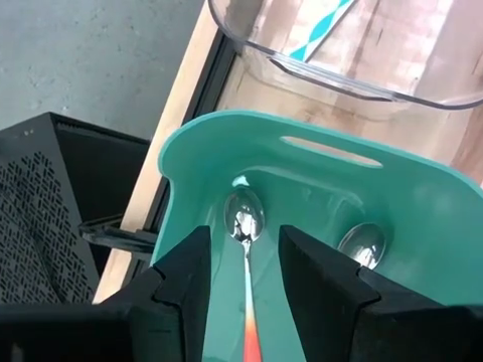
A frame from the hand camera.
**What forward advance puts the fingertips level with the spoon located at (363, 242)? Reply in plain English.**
In the pointing direction, the distance still to close between the jaws and the spoon located at (363, 242) is 122 millimeters.

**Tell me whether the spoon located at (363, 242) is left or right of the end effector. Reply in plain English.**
To center on the spoon located at (363, 242), the arm must translate right.

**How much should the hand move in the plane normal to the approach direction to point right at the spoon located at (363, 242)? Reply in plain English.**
The in-plane displacement from the gripper axis to the spoon located at (363, 242) amounts to 103 millimeters right and 72 millimeters down.

